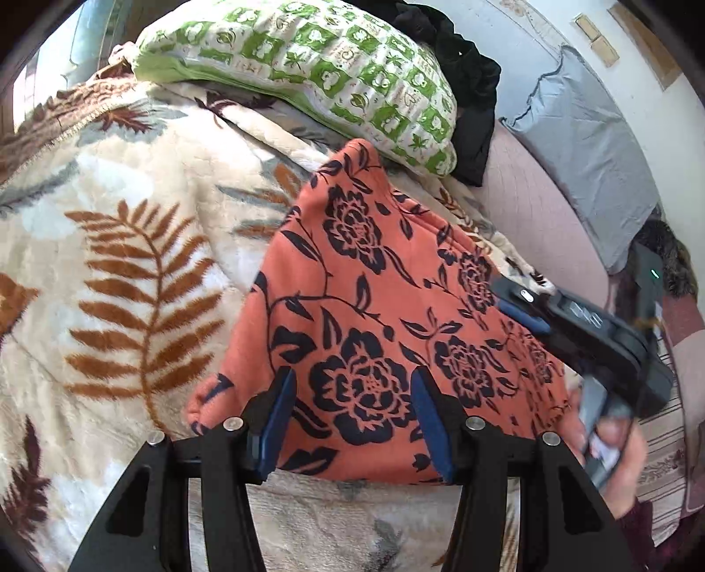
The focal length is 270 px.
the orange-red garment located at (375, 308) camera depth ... 187 mm.
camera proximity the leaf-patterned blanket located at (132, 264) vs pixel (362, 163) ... The leaf-patterned blanket located at (132, 264).
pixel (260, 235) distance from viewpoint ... 202 mm.
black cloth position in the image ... (466, 97)
